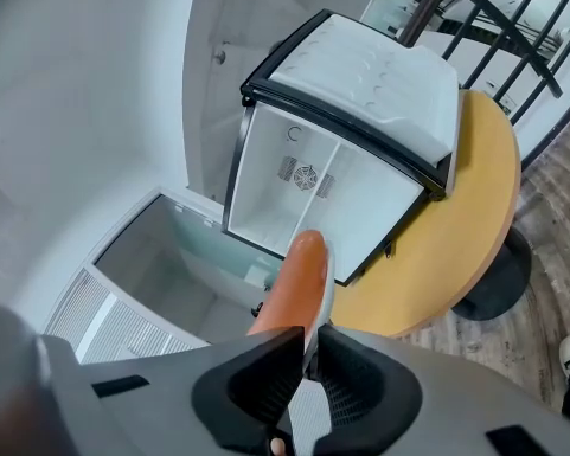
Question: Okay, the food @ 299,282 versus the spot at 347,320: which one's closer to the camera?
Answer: I'd say the food @ 299,282.

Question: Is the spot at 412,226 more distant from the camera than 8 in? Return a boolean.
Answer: True

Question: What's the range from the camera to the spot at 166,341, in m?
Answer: Roughly 0.911 m.

